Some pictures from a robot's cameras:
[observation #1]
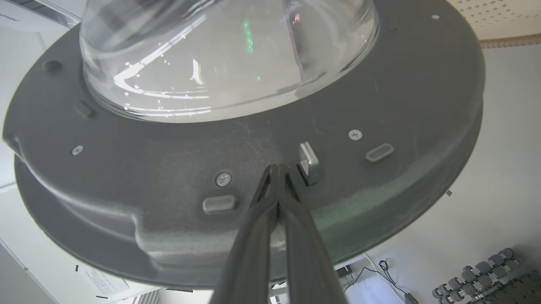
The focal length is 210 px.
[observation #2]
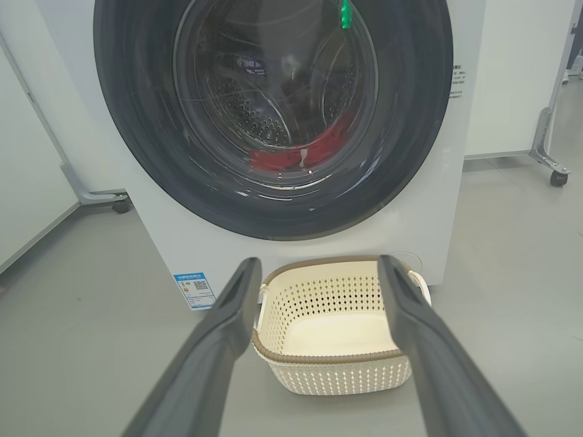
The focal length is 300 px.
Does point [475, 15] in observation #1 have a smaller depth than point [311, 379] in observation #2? yep
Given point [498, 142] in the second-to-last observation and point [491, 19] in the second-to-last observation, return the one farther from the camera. point [498, 142] in the second-to-last observation
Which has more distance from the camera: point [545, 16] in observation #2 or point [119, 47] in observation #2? point [545, 16] in observation #2
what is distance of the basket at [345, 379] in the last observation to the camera 39.9 centimetres
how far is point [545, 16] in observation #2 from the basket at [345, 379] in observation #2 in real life 112.5 centimetres
